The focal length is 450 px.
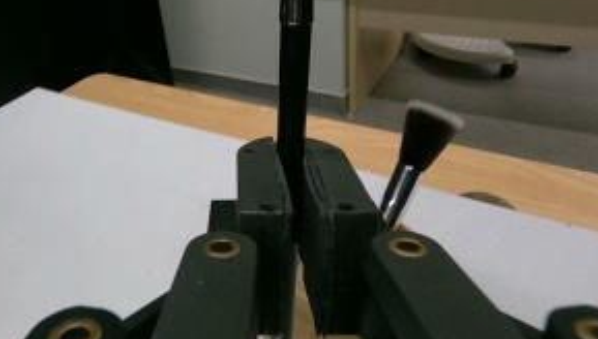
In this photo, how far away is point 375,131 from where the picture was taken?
47.0cm

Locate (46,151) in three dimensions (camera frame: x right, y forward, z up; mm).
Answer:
(-263, 440, 18)

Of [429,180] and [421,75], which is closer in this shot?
[429,180]

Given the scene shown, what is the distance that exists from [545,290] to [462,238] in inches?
2.21

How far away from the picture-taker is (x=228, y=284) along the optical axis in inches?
2.45

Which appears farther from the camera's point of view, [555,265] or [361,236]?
[555,265]

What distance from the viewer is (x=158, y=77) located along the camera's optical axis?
156.4cm

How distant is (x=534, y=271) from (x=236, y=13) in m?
1.383

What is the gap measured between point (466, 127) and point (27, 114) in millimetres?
1327

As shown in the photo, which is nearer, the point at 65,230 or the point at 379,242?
the point at 379,242

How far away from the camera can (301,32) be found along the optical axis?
89mm

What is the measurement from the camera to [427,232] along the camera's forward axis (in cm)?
33.3

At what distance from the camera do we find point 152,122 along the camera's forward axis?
47.6 centimetres

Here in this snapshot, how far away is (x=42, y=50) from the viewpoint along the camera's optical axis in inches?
44.41

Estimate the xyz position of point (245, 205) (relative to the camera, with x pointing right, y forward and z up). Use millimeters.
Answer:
(-10, 79, -6)

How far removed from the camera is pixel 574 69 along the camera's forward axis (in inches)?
70.03

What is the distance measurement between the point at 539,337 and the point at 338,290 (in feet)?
0.097

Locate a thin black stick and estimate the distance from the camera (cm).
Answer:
(292, 56), 9.1 cm
